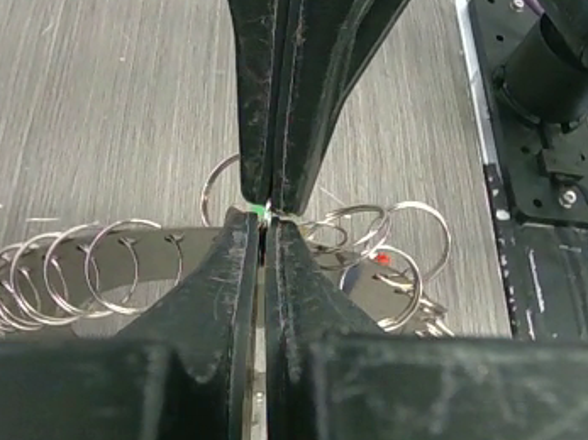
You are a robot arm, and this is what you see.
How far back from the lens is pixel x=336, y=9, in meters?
0.112 meters or so.
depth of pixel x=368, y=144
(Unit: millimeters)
Depth: 429 millimeters.
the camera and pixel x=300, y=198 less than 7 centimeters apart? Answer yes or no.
No
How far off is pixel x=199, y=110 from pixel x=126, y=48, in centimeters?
Around 6.7 centimeters, point to point.
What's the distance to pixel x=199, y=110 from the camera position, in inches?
Estimated at 16.2 inches.
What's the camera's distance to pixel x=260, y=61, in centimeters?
12.1 centimeters.
